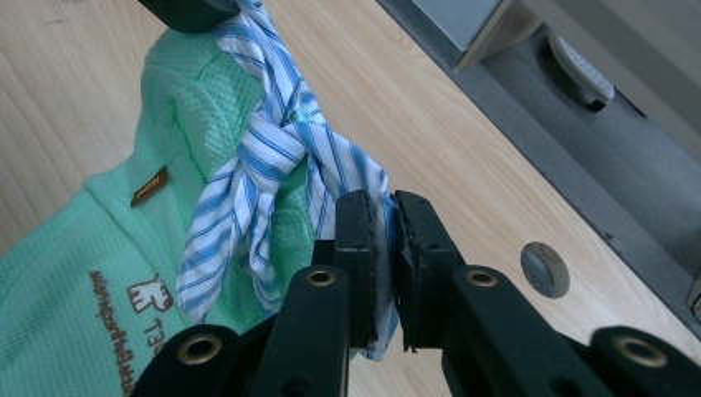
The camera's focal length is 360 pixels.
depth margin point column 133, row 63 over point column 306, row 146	7 inches
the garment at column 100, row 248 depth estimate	8 inches
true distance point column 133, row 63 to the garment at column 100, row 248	6 inches
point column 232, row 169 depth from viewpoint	4 inches
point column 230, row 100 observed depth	5 inches
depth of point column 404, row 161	12 inches
